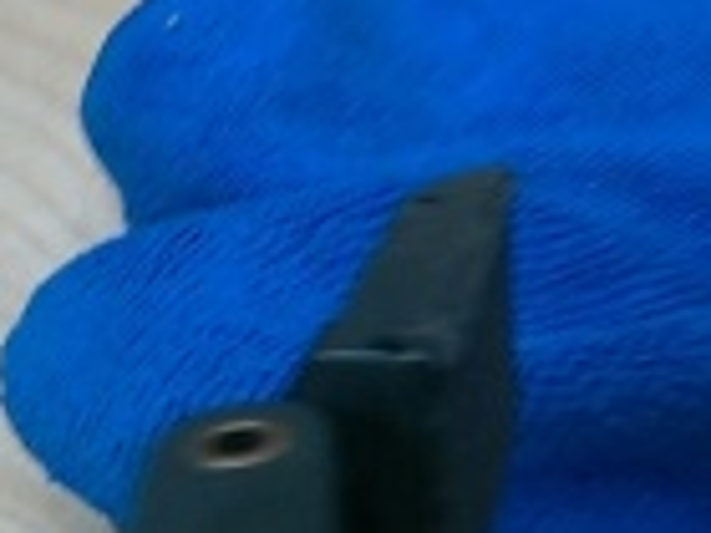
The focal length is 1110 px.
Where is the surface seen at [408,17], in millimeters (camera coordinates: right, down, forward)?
(11, -51, 229)

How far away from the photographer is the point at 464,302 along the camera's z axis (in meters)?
0.078

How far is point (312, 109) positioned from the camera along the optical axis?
21.1 cm

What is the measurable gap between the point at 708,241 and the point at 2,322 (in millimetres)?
127

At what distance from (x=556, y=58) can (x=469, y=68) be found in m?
0.017

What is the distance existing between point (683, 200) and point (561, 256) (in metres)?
0.025

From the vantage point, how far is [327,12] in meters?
0.224

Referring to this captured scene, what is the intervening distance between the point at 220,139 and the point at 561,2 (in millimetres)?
72

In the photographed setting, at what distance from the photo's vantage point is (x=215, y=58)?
0.216 m

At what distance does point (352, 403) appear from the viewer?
0.238 feet

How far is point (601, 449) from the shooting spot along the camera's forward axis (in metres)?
0.145

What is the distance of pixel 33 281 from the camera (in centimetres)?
22.4

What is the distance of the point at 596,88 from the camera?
19.7 centimetres

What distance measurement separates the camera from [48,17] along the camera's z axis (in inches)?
10.69

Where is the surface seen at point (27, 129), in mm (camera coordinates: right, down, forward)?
(-65, -29, 250)

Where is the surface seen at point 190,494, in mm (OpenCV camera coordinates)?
(-9, 13, 66)

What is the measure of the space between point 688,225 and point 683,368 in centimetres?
4.5
